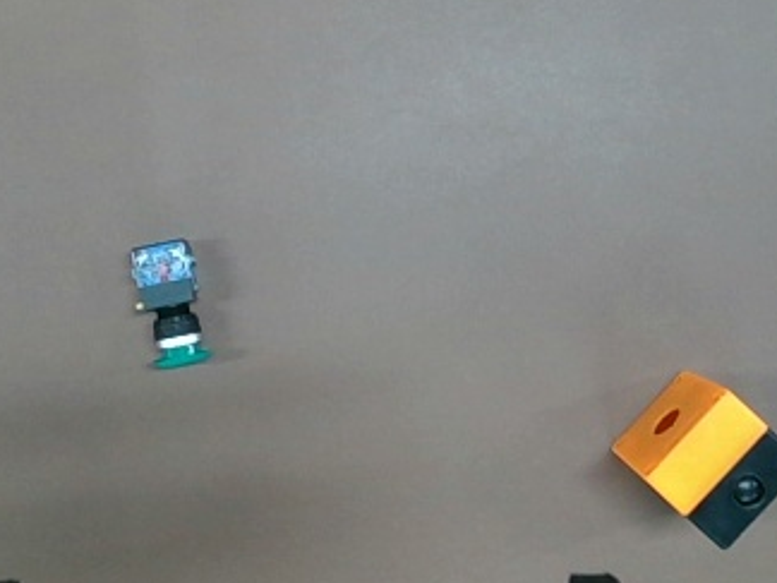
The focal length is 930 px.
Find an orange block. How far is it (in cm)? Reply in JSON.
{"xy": [696, 430], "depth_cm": 53.7}
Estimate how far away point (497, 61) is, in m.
0.598
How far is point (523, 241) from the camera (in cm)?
60.5
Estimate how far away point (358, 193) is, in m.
0.603
